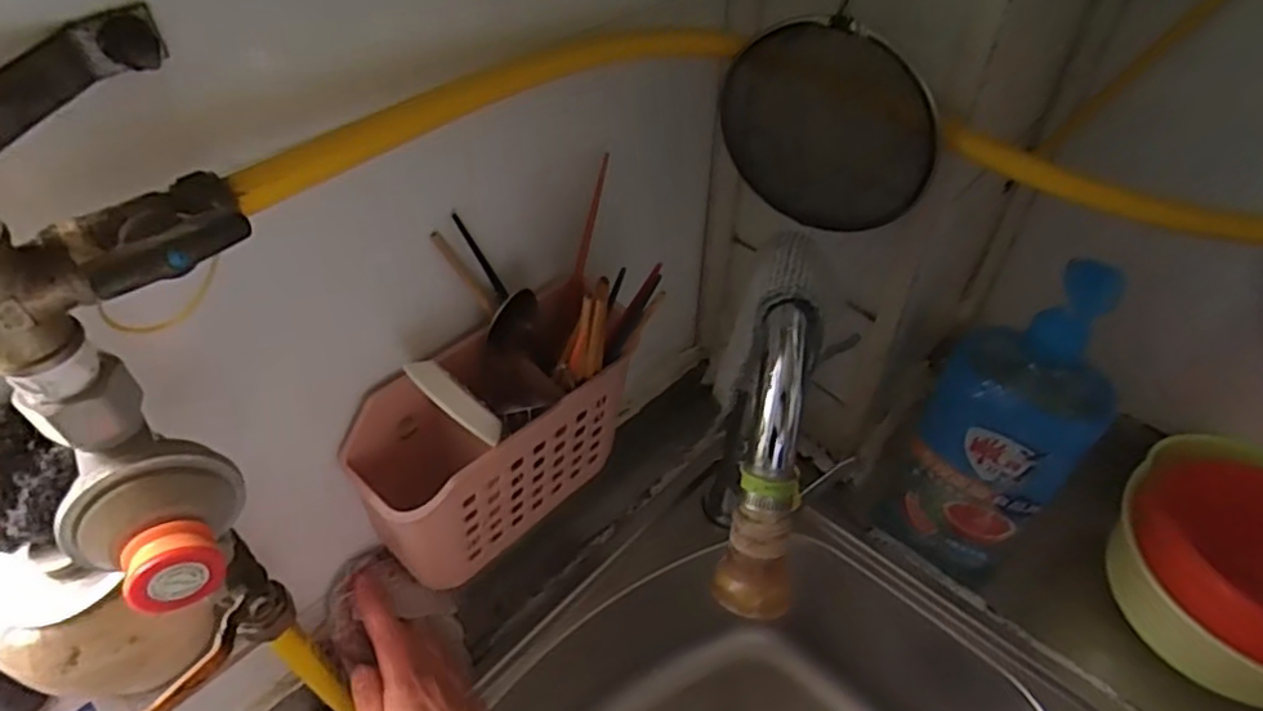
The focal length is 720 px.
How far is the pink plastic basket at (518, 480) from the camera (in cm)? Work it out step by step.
Edges: (375, 534), (660, 297)
Actual size ≈ 24.3 cm
Apparent size = √((660 - 375)² + (534 - 297)²) = 371 px
Distance = focal length · actual size / apparent size = 720 · 24.3 / 371 = 47.2 cm
